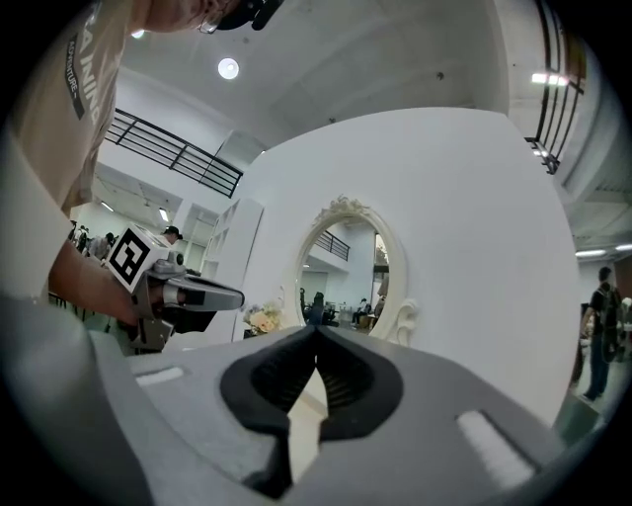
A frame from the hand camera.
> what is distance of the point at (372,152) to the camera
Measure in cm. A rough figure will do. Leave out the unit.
72
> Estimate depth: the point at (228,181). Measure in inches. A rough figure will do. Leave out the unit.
124
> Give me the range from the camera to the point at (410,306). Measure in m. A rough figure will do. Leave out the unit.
0.40
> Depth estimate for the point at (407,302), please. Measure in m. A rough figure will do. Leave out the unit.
0.40
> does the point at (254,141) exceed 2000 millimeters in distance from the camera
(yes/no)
Yes.
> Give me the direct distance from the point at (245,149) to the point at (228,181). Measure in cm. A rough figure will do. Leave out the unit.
142
